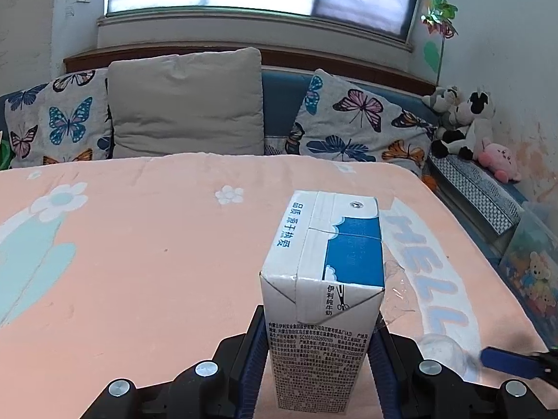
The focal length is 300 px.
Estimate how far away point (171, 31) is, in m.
1.294
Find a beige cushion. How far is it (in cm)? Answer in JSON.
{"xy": [196, 102], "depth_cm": 89.9}
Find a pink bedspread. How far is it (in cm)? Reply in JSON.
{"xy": [102, 272], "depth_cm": 24.0}
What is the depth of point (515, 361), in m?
0.184
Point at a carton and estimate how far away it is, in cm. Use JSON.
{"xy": [322, 281], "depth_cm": 8.6}
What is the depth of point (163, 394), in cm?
6.9
